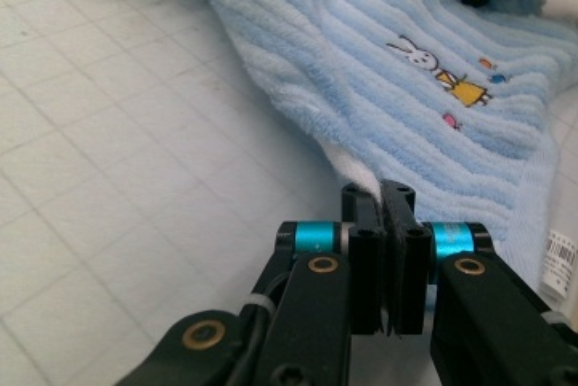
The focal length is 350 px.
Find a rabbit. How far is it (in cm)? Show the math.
Location: (466, 92)
Edge pixels: (400, 40), (483, 103)
Size in pixels = sqrt((483 - 400)^2 + (103 - 40)^2) = 104 px
Actual size: about 5.6 cm
Distance = focal length * actual size / size in pixels = 350 * 5.6 / 104 = 18.8 cm
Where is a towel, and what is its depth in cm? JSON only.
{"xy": [416, 82], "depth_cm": 17.0}
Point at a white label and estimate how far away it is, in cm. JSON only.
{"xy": [561, 248], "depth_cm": 13.7}
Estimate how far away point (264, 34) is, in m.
0.134
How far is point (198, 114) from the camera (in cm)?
13.4
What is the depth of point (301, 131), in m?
0.132
